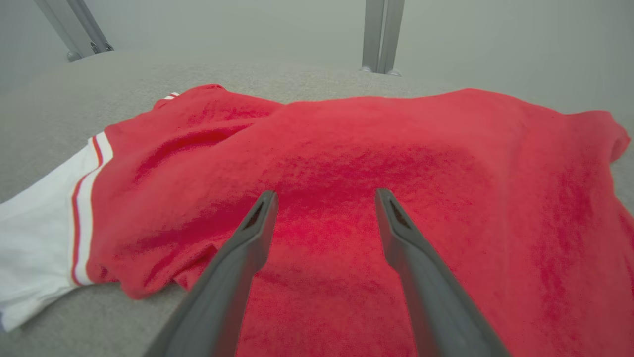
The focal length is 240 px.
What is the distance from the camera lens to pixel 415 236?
7.9cm

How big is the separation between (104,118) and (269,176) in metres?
0.247

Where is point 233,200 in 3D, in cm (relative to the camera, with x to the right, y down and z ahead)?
(-4.4, 1.2, 12.9)

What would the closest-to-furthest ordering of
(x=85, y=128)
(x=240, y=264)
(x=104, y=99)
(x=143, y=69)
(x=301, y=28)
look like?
(x=240, y=264) → (x=85, y=128) → (x=104, y=99) → (x=143, y=69) → (x=301, y=28)

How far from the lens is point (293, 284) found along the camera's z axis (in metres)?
0.129

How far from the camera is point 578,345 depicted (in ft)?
0.346

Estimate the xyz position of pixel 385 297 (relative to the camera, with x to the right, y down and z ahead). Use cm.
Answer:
(3.4, 6.0, 12.1)

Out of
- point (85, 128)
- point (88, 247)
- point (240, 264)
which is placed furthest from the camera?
point (85, 128)

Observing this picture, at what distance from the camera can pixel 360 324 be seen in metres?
0.117

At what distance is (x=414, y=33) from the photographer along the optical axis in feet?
1.651

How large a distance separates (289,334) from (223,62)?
0.358 metres

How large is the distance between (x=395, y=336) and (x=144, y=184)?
0.530 ft

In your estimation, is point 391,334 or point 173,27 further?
point 173,27

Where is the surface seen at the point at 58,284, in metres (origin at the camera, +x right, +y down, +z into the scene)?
(-0.153, 0.064, 0.137)

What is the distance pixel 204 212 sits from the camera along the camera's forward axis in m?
0.128

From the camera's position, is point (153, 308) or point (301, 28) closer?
point (153, 308)

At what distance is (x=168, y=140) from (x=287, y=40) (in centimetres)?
57.1

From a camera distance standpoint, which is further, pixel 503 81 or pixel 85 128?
pixel 503 81

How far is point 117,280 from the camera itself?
13.1 centimetres

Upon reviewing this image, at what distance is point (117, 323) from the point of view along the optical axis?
12.7 centimetres

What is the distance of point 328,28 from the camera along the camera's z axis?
56.3 cm

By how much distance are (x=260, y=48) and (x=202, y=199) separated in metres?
0.659
